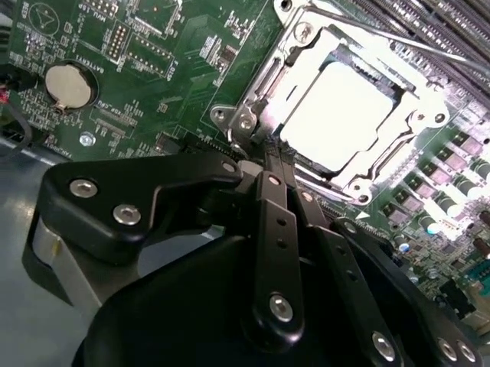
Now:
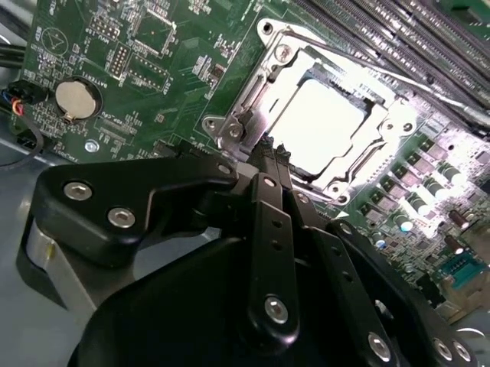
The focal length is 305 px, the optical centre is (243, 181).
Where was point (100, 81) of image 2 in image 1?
[96, 65]
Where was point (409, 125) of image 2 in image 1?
[442, 116]
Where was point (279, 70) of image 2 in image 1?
[299, 52]
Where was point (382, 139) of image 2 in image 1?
[411, 131]
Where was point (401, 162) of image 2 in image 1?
[430, 158]
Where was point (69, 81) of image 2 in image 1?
[60, 65]
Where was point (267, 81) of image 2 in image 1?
[285, 65]
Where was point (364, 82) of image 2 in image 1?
[394, 67]
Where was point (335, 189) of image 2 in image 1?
[357, 187]
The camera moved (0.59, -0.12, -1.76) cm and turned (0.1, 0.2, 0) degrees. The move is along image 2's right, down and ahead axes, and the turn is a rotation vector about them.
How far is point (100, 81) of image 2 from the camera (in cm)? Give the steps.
Same point in image 1: (96, 65)
Lens distortion: small
With the camera's turn undone = (96, 65) rotated by (-0.1, -0.2, 0) degrees = (95, 65)
Shift in y = 65 - 81 = -16 px
Pixels from centre = 65 - 181 = -116 px
Depth = (focal length * move down - pixels from centre * move ahead) / shift = (305 * (-0.12) - (-116) * (-1.76)) / (-16) = (-36.6 - 204.16) / (-16) = -240.76 / (-16) = 15.0 cm
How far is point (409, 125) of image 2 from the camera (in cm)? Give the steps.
Same point in image 1: (442, 116)
Lens distortion: small
With the camera's turn undone = (442, 116) rotated by (-0.1, -0.2, 0) degrees = (440, 117)
Shift in x = 440 - 409 = 31 px
Pixels from centre = 440 - 243 = 197 px
Depth = (focal length * move right - pixels from centre * move ahead) / shift = (305 * 0.59 - 197 * (-1.76)) / 31 = (179.95 - (-346.72)) / 31 = 526.67 / 31 = 17.0 cm
